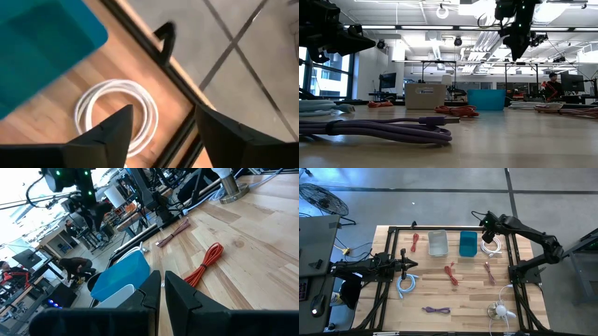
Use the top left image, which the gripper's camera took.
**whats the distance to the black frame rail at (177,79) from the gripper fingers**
23.2 cm

